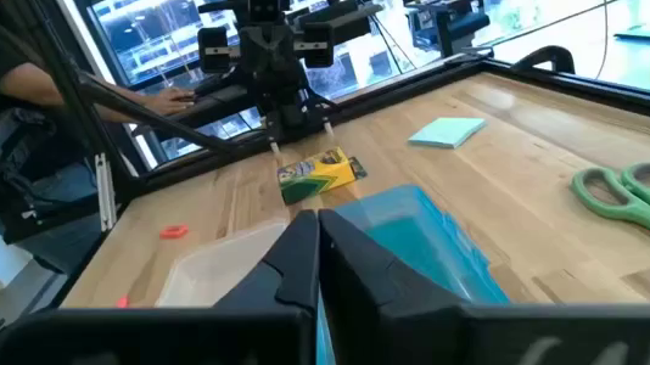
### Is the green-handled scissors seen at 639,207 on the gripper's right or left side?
Right

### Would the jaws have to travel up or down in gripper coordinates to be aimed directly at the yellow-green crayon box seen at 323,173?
Down

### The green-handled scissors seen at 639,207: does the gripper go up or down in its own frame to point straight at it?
Down

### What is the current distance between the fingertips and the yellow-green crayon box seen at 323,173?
Roughly 16.6 inches

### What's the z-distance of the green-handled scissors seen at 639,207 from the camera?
Roughly 12.1 inches

